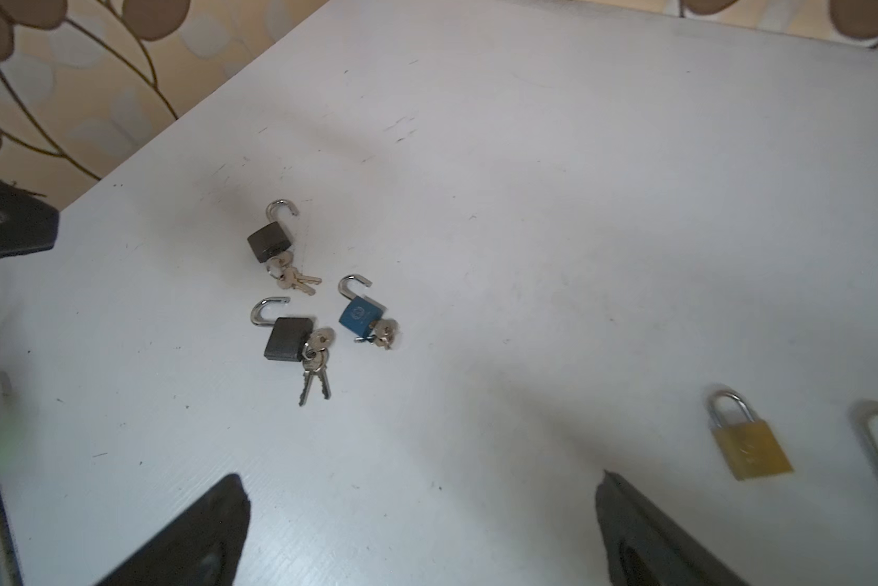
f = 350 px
From the wrist camera's view, if the gripper slides left, is it moving toward or away from the brass padlock at x=751, y=448?
Away from

Which way should I slide the picture under the crop box to centre the brass padlock at x=751, y=448, left or right?
Left

Swiping the small blue padlock at x=363, y=319 away from the gripper: right or left, from the camera's view?
Left

